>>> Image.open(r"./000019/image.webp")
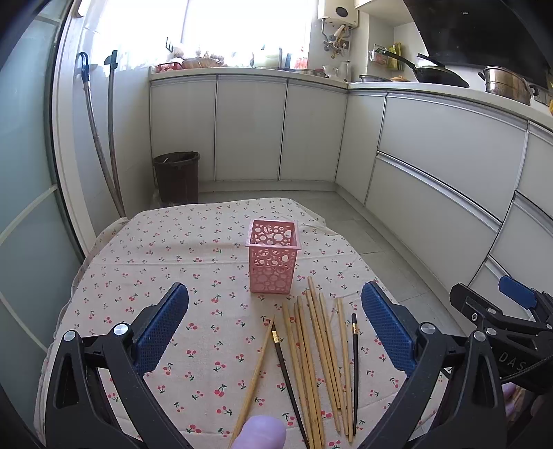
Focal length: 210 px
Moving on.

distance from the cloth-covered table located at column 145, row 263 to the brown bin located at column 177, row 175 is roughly 0.673 m
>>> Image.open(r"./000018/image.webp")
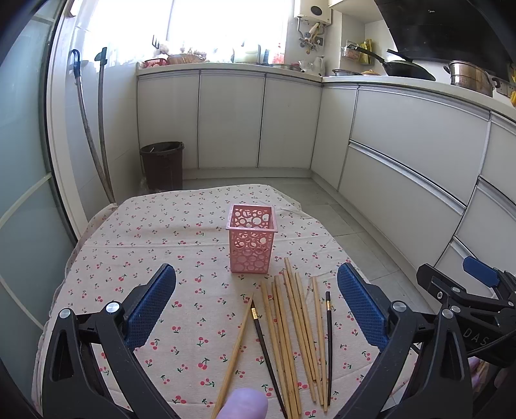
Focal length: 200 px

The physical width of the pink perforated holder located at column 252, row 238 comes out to 0.070 m.
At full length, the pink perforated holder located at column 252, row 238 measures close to 0.125 m.
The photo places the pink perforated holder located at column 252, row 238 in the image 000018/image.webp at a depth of 0.310 m.
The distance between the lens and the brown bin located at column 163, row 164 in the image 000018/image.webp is 0.929 m.
